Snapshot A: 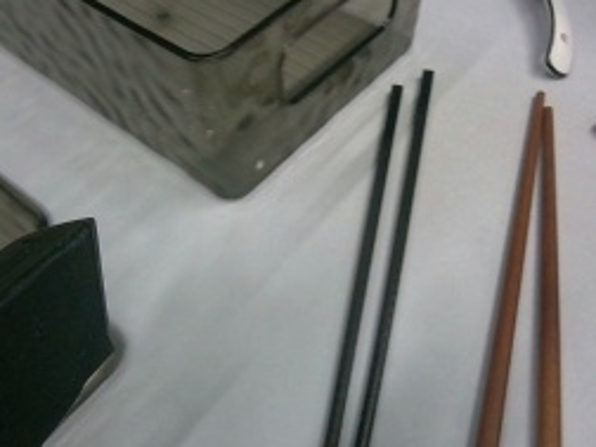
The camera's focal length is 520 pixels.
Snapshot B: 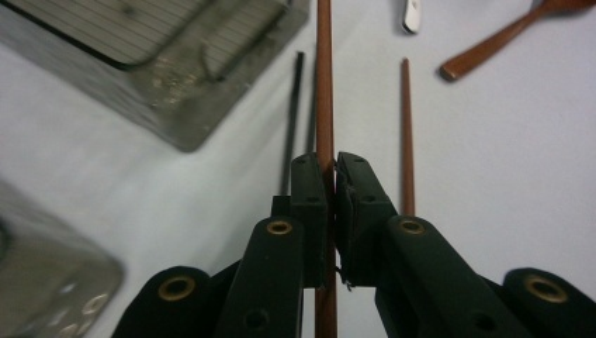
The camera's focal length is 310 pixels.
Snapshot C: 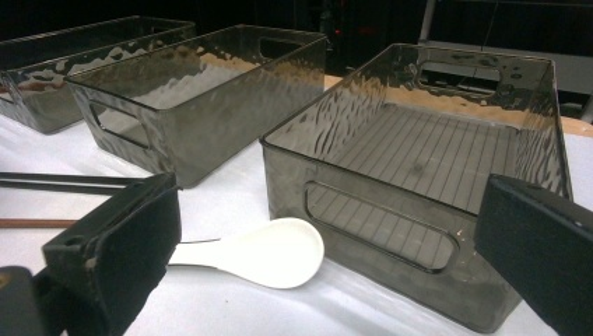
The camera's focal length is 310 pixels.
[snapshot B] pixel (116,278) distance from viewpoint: 154 millimetres
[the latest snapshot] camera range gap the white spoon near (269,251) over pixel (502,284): 53 millimetres
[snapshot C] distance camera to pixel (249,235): 197 millimetres
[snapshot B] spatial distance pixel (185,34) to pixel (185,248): 110 millimetres
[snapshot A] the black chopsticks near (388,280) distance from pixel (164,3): 227 millimetres
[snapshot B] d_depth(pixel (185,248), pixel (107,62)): 43 millimetres
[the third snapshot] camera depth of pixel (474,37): 1549 millimetres
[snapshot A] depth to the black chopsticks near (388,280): 203 millimetres
